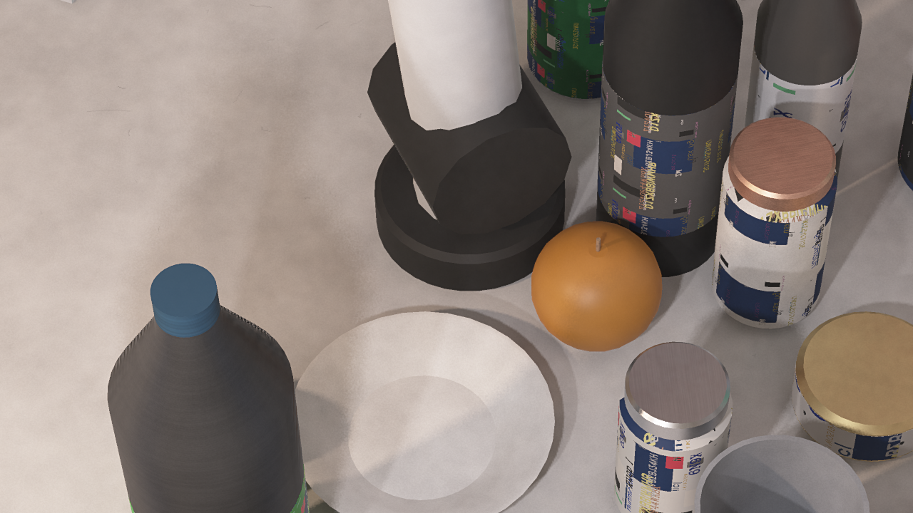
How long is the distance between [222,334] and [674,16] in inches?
13.49

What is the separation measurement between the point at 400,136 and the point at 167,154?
0.19 metres

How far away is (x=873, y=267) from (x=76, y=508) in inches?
19.31

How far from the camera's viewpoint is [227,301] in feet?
5.07

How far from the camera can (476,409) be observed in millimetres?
1491

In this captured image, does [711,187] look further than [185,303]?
Yes

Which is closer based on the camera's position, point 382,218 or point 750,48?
point 382,218

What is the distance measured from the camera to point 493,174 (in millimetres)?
1471

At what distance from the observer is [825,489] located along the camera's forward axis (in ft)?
4.55

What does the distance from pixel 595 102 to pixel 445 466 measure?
0.29 meters

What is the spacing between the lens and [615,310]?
57.85 inches

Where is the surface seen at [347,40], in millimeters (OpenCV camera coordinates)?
(-70, -139, 1668)

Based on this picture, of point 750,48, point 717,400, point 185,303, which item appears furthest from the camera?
point 750,48

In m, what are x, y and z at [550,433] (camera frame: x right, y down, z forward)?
(0.053, 0.100, 1.459)

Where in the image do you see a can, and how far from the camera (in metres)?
(857, 386), 1.458 metres

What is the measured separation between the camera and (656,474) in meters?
1.39

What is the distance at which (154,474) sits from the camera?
1216 millimetres

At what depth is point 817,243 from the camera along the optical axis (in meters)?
1.47
